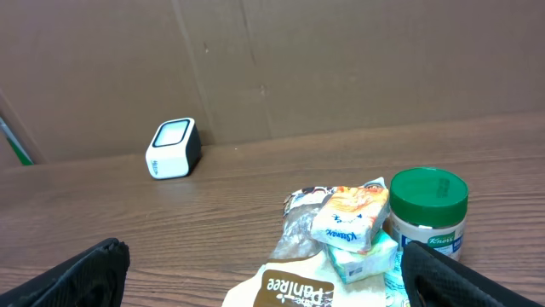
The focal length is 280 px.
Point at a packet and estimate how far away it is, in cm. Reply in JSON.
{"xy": [351, 217], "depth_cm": 23.3}
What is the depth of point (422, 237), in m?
0.247
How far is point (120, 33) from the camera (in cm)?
61.1
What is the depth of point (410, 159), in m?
0.456
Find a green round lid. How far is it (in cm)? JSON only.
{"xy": [428, 190], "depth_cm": 25.5}
